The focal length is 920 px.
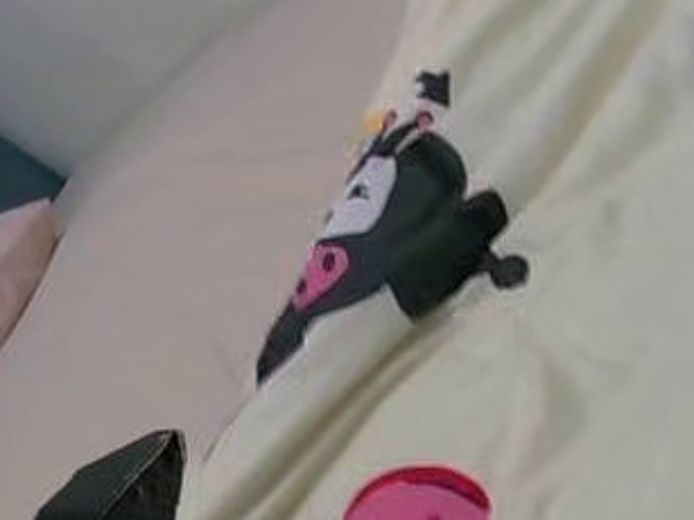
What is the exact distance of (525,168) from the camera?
46.9cm

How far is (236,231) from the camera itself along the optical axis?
2.943ft

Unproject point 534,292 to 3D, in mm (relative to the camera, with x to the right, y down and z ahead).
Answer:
(87, 15, 422)

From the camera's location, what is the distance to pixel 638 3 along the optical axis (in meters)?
0.51

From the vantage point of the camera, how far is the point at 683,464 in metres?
0.31

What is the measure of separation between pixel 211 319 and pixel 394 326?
1.263 ft

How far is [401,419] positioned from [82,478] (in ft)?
1.16

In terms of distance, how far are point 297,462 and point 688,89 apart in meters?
0.26

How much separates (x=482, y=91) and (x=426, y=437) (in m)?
0.20

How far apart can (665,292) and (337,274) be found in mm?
173

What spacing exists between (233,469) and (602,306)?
0.19m

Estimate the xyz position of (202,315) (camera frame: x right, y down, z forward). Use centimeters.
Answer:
(-12.9, 5.0, 83.1)

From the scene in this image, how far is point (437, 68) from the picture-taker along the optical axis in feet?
1.76

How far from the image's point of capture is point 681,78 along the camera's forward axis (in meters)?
0.45

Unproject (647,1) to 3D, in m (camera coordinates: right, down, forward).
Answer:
(0.163, -0.139, 0.504)

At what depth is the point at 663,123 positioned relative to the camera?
436 mm

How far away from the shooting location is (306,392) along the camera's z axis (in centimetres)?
44.7

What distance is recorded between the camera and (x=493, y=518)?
36.8 cm
